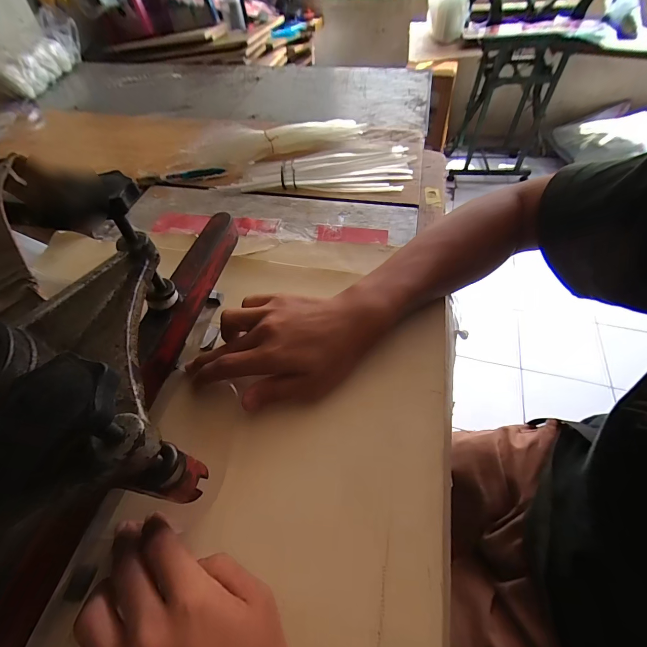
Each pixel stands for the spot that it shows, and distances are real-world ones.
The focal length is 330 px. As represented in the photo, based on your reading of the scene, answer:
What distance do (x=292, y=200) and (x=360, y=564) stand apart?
42.8 centimetres

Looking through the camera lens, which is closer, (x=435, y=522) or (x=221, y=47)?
(x=435, y=522)

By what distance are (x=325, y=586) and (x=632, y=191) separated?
1.167 ft

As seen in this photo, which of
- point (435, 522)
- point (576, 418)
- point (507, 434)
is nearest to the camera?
point (435, 522)

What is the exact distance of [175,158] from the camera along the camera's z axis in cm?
55.1

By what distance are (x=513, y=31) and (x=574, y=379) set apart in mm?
1884

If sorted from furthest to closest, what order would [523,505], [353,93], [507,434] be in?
[353,93]
[507,434]
[523,505]

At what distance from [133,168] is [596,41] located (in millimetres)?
2613

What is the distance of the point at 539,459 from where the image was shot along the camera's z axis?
44.8cm

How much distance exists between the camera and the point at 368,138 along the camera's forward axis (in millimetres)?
566

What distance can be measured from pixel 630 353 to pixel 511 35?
72.45 inches

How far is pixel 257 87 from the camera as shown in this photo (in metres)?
0.836

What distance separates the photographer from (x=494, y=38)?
1.963 meters

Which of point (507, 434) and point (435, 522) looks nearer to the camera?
point (435, 522)

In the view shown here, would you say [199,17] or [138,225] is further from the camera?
[199,17]

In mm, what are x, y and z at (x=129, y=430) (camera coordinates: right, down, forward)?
(-84, 46, 139)

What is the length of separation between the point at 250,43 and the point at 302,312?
199.3cm

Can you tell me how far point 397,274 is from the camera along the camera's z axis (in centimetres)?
29.8

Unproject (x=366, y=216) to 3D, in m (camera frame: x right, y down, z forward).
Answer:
(0.056, -0.142, 0.441)

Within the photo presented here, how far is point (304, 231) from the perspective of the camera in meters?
0.423

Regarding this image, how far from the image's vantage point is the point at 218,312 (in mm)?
346

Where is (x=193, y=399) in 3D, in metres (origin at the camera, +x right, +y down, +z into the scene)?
(-0.112, 0.065, 0.278)

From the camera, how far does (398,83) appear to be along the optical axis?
2.587 feet
